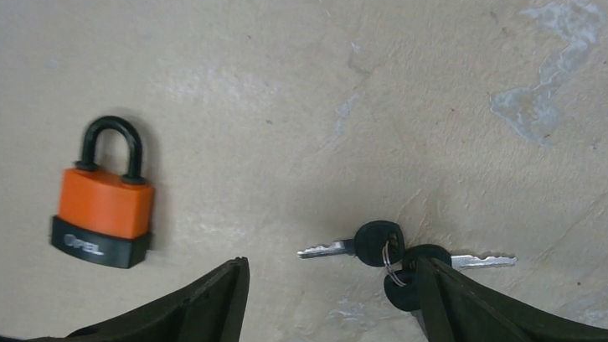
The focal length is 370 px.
Query: If this photo were flipped left to right, which half would the padlock at (100, 232) appear in, left or right?
A) right
B) left
Result: A
Query: A robot computes the horizontal offset from the padlock at (100, 232) to the key at (377, 245) in image pixels, with x increasing rightward. Is that offset positive or negative?
A) negative
B) positive
Result: B
